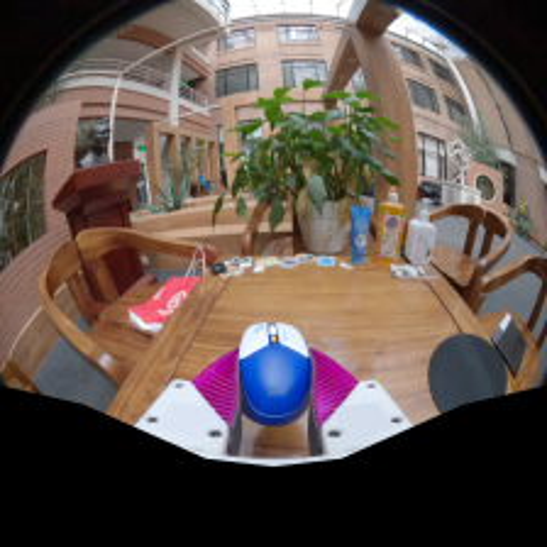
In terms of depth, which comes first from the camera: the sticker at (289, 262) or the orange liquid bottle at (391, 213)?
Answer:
The closer one is the orange liquid bottle.
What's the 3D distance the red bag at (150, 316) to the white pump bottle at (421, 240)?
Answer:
roughly 85.2 centimeters
